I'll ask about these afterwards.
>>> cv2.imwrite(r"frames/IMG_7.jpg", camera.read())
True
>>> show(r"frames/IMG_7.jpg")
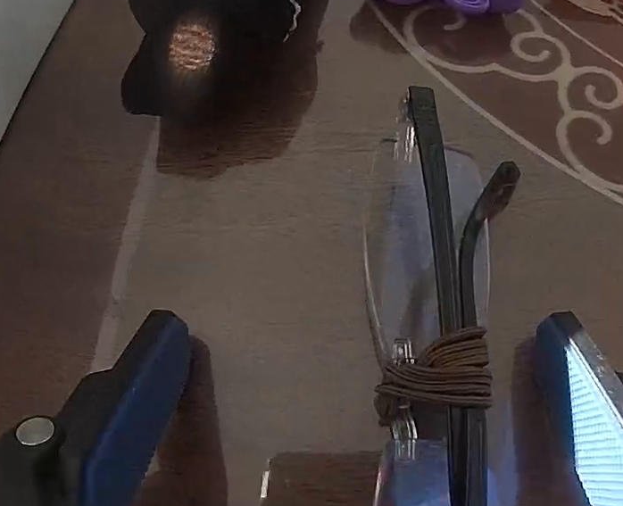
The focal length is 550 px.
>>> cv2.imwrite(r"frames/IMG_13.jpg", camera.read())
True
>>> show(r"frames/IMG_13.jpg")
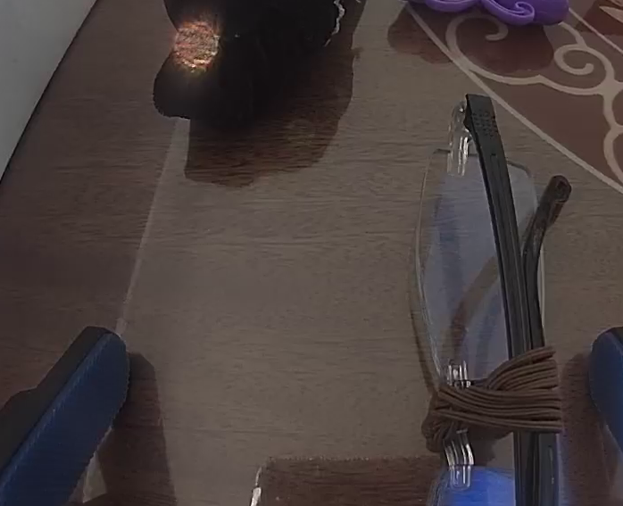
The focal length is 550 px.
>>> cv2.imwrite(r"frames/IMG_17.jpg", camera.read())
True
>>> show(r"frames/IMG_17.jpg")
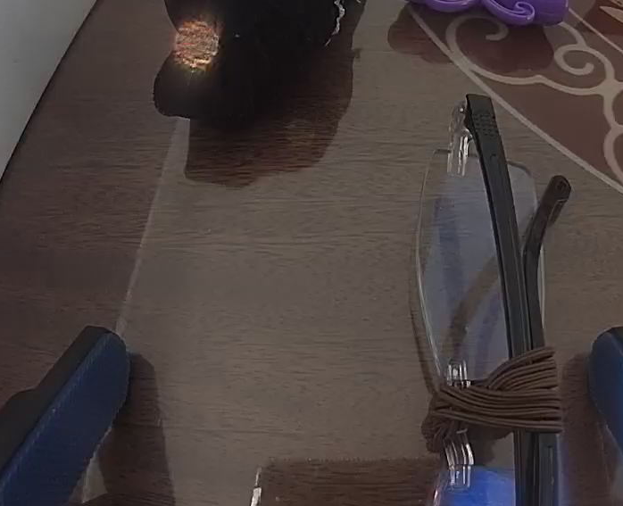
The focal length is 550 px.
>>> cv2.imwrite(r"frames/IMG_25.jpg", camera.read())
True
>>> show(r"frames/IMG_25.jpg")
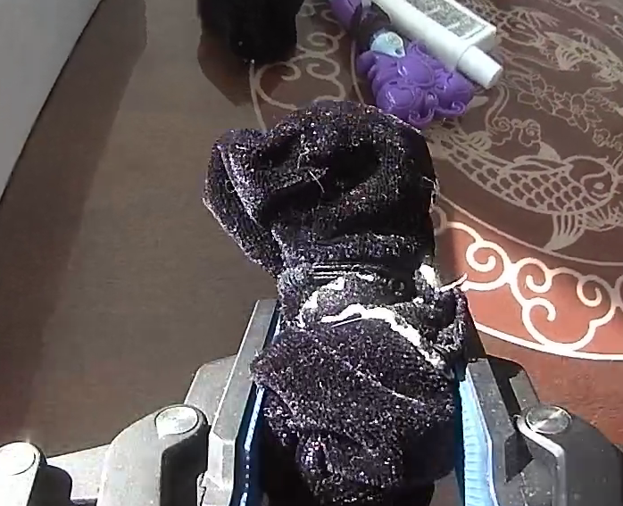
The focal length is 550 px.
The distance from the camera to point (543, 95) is 30.3 centimeters.
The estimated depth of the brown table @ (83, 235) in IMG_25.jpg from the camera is 21.5 centimeters.
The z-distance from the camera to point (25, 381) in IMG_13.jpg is 11.9 centimeters.
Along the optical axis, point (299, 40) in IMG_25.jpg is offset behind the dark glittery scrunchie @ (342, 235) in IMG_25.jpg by 17.7 centimeters.
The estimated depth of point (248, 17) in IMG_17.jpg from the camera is 12.3 centimeters.
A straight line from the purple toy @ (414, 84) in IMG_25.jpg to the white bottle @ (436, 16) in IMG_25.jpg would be 7.2 centimeters long.
